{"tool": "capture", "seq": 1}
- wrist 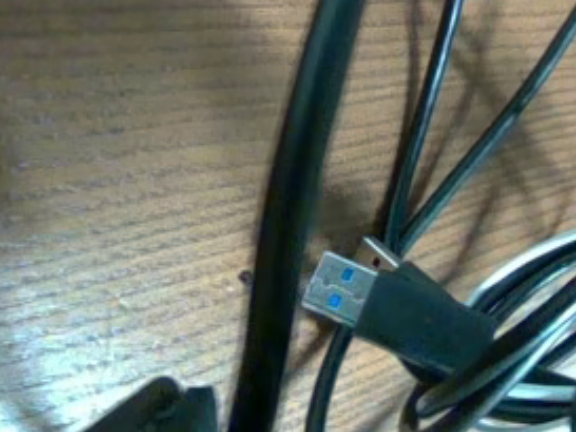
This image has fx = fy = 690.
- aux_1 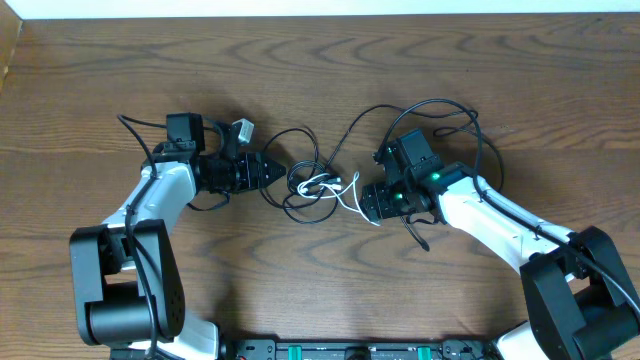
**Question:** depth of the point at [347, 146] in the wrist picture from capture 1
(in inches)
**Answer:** The point at [347, 146] in the wrist picture from capture 1 sits 6.7in from the camera.

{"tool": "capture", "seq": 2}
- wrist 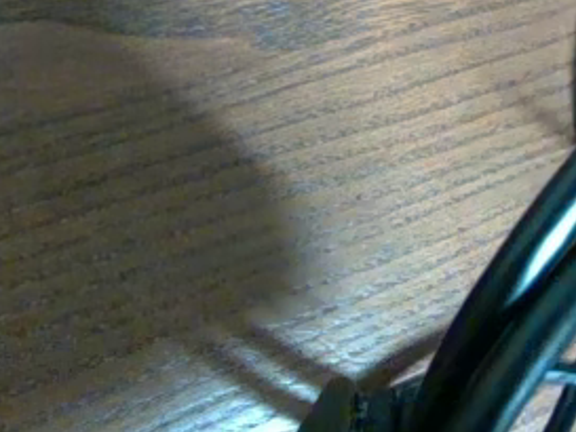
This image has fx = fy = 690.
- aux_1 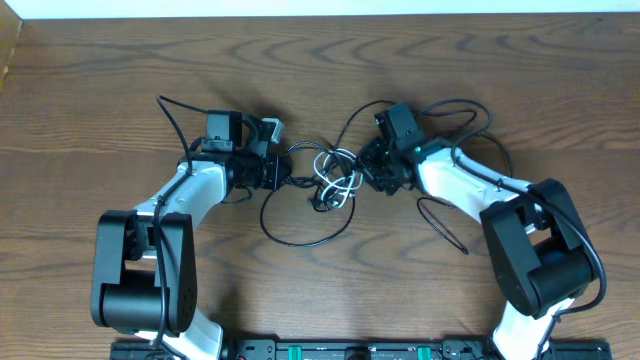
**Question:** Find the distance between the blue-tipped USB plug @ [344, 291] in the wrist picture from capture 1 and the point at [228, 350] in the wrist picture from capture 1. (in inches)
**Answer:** The segment joining the blue-tipped USB plug @ [344, 291] in the wrist picture from capture 1 and the point at [228, 350] in the wrist picture from capture 1 has a length of 1.7in.

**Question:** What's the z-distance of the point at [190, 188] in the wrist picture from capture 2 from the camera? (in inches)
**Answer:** In camera coordinates, the point at [190, 188] in the wrist picture from capture 2 has a depth of 4.7in.

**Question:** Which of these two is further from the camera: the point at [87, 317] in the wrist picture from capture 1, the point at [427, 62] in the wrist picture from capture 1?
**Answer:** Of the point at [87, 317] in the wrist picture from capture 1 and the point at [427, 62] in the wrist picture from capture 1, the camera is farther from the point at [427, 62] in the wrist picture from capture 1.

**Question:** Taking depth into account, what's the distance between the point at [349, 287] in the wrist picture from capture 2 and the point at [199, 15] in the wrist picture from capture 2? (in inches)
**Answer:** Between the point at [349, 287] in the wrist picture from capture 2 and the point at [199, 15] in the wrist picture from capture 2, the distance is 2.2in.

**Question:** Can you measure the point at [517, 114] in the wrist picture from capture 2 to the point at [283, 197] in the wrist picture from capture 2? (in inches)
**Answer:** The point at [517, 114] in the wrist picture from capture 2 and the point at [283, 197] in the wrist picture from capture 2 are 2.1in apart.

